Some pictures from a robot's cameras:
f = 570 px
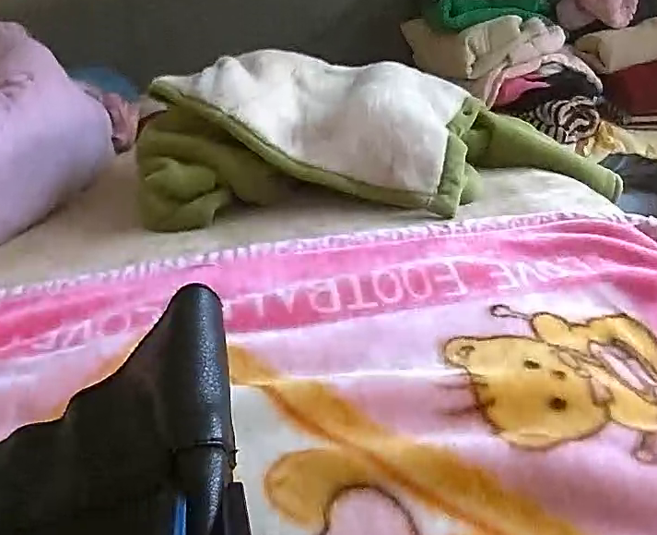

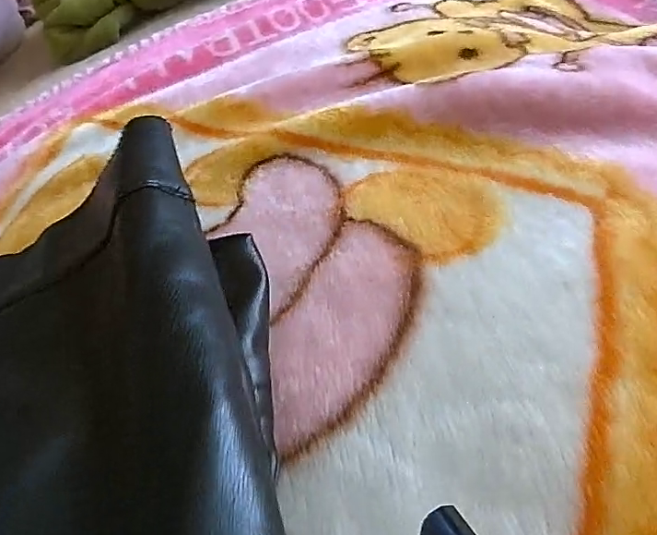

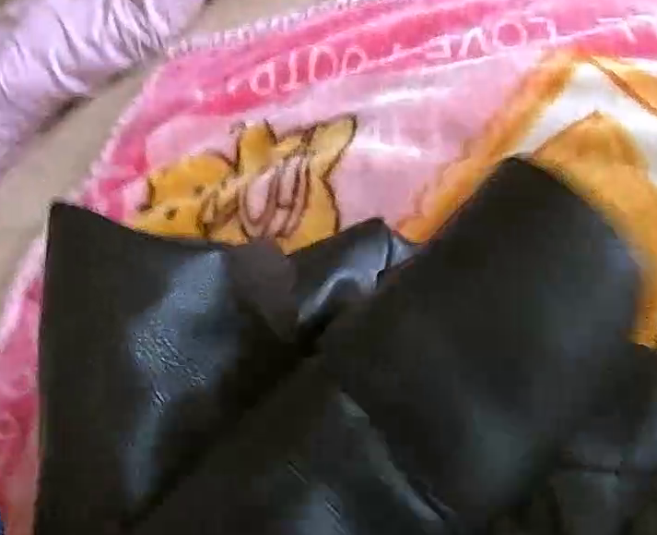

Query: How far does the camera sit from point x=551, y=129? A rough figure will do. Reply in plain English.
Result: Around 38 cm.
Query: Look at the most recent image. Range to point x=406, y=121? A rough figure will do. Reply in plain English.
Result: 44 cm from the camera.
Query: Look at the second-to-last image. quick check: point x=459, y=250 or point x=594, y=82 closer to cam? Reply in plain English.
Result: Point x=459, y=250 sits closer.
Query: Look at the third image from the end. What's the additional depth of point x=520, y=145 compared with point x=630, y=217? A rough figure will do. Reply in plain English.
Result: Looks like 24 cm.
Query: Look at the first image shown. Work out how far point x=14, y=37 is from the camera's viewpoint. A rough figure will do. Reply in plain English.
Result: Approximately 104 cm.
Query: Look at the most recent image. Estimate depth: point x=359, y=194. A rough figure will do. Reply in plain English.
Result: Estimated at 41 cm.
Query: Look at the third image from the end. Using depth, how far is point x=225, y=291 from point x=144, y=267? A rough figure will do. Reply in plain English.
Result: I get 14 cm.
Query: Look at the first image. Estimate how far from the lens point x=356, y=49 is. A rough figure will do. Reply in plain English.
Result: It's 178 cm away.
